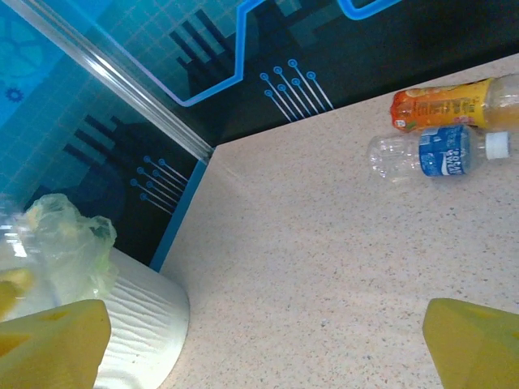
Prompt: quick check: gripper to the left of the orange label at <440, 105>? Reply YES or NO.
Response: YES

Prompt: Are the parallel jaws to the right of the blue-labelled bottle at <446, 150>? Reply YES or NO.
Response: NO

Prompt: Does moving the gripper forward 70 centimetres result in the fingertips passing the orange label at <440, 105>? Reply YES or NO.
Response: YES

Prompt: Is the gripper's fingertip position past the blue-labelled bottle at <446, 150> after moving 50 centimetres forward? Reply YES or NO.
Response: YES

